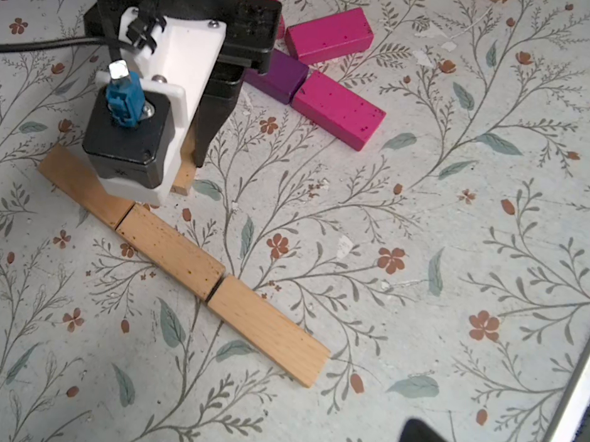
(1) what depth is the spot at (471,286) at
Solution: 30.8 cm
(2) Report the point-to-point distance between the spot at (285,289) and the spot at (471,286).
Solution: 11.6 cm
(3) Depth reading at the spot at (466,327)?
Solution: 29.9 cm
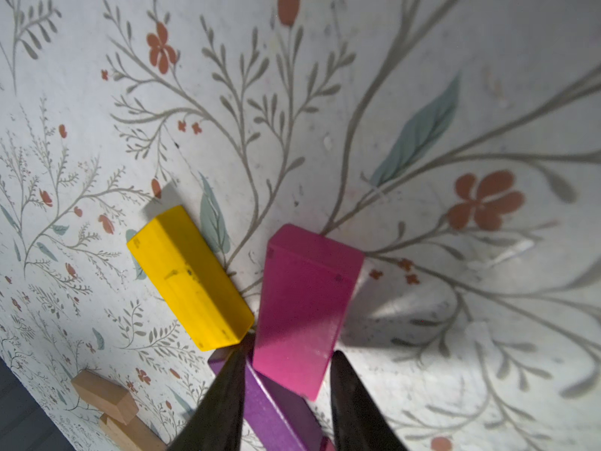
(4) what depth is the spot at (296,107) at
Solution: 7.3 cm
(5) Report the point-to-point distance between the spot at (258,215) and the spot at (479,212).
Solution: 6.7 cm
(6) Depth reading at the spot at (450,178)?
Solution: 6.6 cm
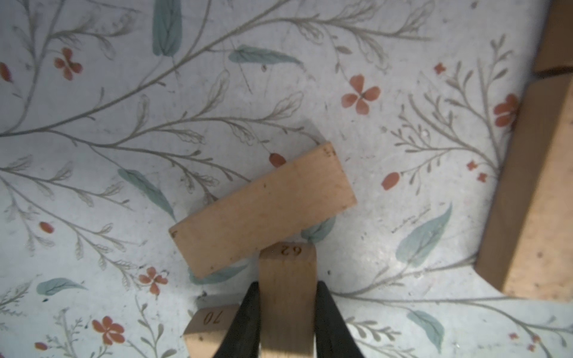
(7) what depth is the spot at (53,270) at
Solution: 11.0 cm
(8) Report the point-to-point distance between the spot at (148,182) and the spot at (230,284).
Solution: 6.2 cm
(9) Depth reading at the spot at (431,217)?
Solution: 8.6 cm
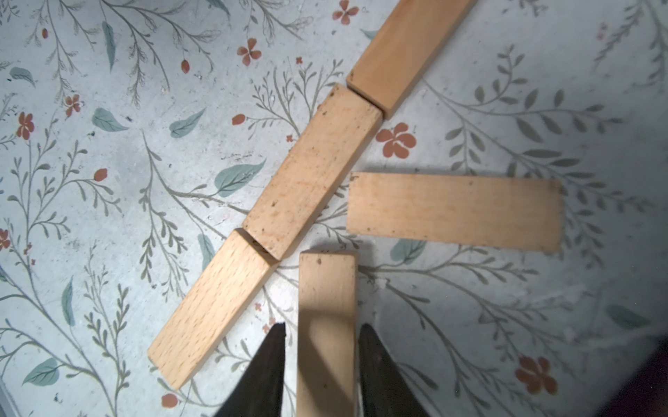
(10) what depth is the spot at (291,55) at
Solution: 12.5 cm
(11) Report the point-to-point distance between the spot at (337,187) and the spot at (399,14).
Solution: 7.4 cm
(12) Depth reading at the spot at (399,14)?
Solution: 10.0 cm
